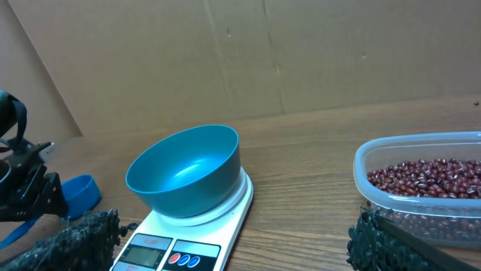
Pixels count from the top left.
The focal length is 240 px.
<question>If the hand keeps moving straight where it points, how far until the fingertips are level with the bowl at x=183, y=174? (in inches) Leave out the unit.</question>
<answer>11.0</answer>
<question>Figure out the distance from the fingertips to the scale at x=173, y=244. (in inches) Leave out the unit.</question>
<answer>10.2</answer>
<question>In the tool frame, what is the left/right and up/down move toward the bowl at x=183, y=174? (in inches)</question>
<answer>left by 3.8, then down by 6.5</answer>
